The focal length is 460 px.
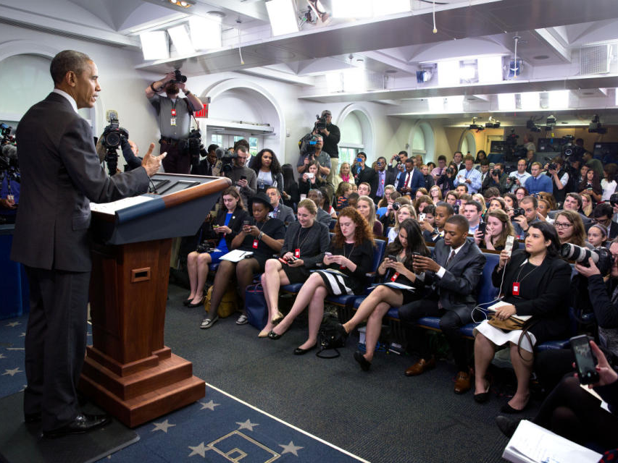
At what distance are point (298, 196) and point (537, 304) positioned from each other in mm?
5274

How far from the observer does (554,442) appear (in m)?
1.77

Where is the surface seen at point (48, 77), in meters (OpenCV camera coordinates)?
(-3.53, -2.08, 6.24)

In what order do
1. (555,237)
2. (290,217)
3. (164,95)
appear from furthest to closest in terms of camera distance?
(164,95) > (290,217) > (555,237)

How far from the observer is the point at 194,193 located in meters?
2.21

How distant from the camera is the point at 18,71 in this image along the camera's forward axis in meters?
5.94

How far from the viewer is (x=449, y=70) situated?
7.54 meters

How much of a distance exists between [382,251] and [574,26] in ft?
15.3

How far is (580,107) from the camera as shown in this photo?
1010cm

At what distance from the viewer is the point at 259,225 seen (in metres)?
4.75

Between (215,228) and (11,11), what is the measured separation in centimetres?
354

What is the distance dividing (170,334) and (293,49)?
3.71m

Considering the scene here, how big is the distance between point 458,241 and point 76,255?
256cm

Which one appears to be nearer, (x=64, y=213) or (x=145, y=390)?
(x=64, y=213)

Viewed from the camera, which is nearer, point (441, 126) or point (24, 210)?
point (24, 210)

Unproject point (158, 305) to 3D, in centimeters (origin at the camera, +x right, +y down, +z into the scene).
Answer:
(-77, 38, 236)

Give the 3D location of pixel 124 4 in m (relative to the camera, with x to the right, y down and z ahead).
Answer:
(-2.44, -3.00, 6.10)

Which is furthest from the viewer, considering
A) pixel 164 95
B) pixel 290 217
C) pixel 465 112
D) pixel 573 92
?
pixel 465 112

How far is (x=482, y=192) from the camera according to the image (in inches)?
332

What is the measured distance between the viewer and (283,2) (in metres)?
4.99

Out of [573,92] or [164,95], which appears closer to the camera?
[164,95]

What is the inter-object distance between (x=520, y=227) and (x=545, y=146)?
36.7 ft

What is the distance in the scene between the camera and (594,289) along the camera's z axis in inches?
102
